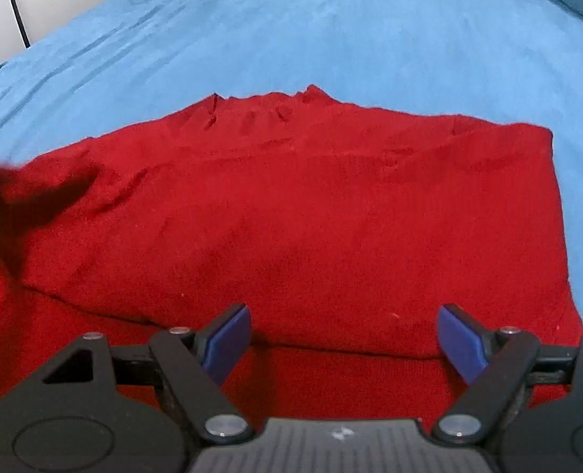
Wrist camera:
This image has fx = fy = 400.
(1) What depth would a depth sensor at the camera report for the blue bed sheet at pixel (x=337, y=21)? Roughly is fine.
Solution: 460mm.
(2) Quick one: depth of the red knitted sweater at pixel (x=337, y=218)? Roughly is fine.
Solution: 205mm.
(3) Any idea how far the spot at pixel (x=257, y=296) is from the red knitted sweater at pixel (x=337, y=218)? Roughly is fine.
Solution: 58mm.
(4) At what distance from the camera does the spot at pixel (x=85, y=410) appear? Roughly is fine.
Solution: 59mm.
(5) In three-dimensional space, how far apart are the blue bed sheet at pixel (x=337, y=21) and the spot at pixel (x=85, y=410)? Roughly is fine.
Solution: 514mm.
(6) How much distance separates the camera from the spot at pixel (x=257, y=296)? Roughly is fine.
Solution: 186mm.
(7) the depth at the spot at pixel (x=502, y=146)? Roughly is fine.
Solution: 211mm.
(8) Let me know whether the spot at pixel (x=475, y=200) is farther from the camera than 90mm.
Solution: Yes.
